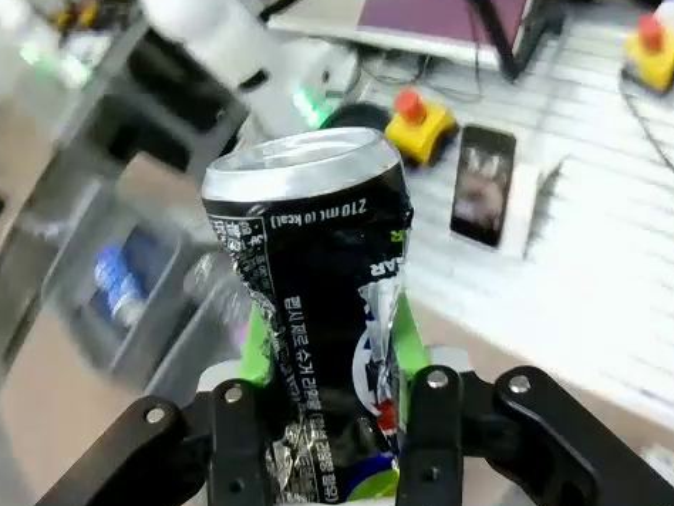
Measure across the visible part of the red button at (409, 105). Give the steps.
True span ≈ 4.8 cm
Endpoints: (398, 94), (422, 118)
Span in the image = √((422 - 398)² + (118 - 94)²) = 34 px
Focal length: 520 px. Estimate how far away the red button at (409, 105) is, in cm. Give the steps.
Depth = focal length × true span / span in the image = 520 × 4.8 / 34 = 73.4 cm
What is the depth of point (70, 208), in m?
1.875
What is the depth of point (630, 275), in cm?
51.7
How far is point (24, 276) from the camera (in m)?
2.647
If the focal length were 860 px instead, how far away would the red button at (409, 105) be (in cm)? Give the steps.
Depth = focal length × true span / span in the image = 860 × 4.8 / 34 = 121.4 cm
